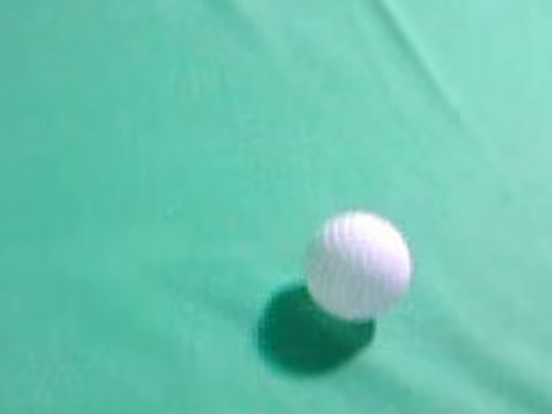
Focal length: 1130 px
The white dimpled ball width?
about 4.0 centimeters
what is distance of the white dimpled ball to the camera
about 40.6 centimeters
